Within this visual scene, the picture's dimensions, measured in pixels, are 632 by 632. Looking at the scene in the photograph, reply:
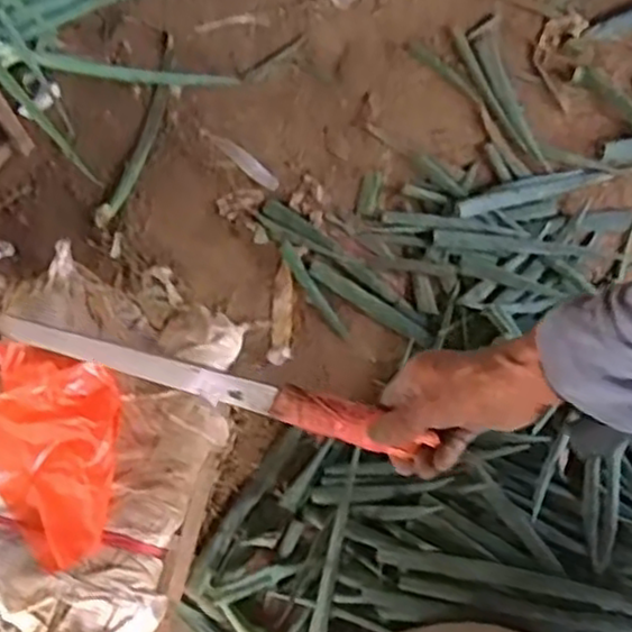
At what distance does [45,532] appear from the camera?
2.744ft

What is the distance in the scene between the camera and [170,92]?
4.231ft

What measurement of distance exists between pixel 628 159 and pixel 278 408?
83.6 centimetres

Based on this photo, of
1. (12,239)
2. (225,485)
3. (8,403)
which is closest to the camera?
(8,403)

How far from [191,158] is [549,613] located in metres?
0.865

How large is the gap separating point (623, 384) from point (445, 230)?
714 millimetres

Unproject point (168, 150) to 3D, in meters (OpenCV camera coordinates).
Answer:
(-0.247, -0.276, 1.271)

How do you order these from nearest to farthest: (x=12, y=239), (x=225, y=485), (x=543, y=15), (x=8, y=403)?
(x=8, y=403), (x=225, y=485), (x=12, y=239), (x=543, y=15)

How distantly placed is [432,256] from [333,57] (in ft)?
1.307

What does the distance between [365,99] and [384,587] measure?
0.785 metres

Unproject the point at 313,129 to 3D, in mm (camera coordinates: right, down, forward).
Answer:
(-5, -311, 1286)

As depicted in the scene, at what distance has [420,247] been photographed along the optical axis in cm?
119.8

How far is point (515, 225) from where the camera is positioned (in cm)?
120.4

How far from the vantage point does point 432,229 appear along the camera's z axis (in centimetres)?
120.1

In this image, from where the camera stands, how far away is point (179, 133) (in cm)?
128.0

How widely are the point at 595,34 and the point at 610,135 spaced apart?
0.179 m

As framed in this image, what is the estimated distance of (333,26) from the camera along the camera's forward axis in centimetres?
132.7

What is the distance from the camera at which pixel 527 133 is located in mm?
1253

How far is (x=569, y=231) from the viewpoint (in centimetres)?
119.0

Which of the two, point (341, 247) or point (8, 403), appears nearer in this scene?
point (8, 403)

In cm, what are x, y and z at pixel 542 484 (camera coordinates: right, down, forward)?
(29.4, 22.0, 100.1)

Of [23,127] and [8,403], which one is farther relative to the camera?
[23,127]
